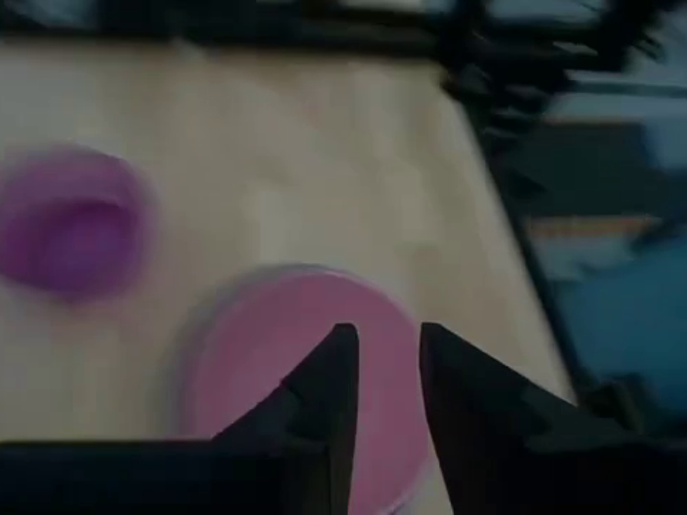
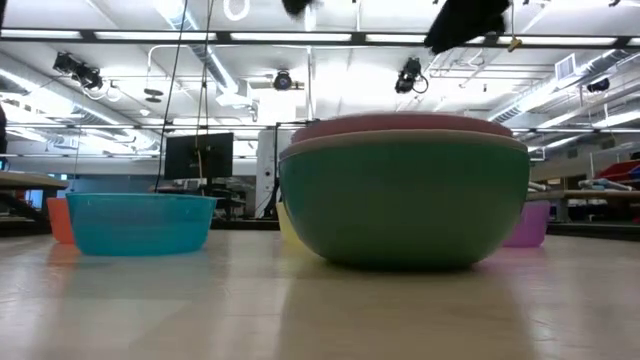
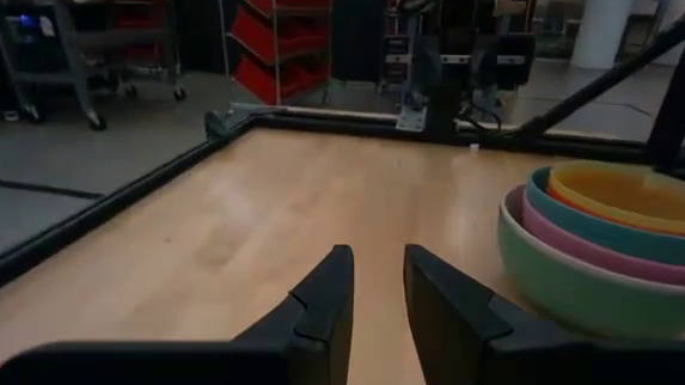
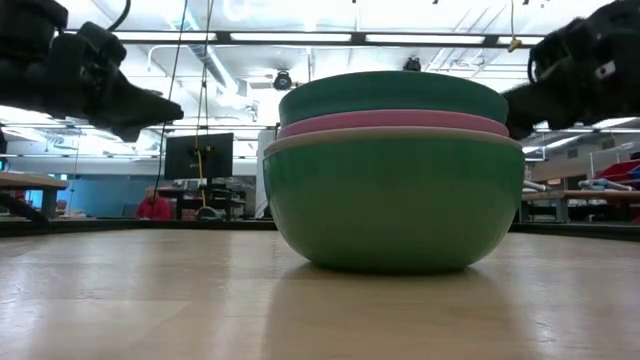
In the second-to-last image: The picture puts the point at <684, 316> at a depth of 25.6 cm.
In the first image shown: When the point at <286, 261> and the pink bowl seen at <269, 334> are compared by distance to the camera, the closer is the pink bowl seen at <269, 334>.
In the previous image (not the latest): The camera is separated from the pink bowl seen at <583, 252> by 26.6 cm.
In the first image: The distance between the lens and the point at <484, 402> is 6.8 cm.
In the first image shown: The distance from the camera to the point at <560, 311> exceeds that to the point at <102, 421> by 11.8 cm.
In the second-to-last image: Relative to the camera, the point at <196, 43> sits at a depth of 450.3 cm.
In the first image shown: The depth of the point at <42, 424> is 29.9 cm.
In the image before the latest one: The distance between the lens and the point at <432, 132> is 71.6 cm.
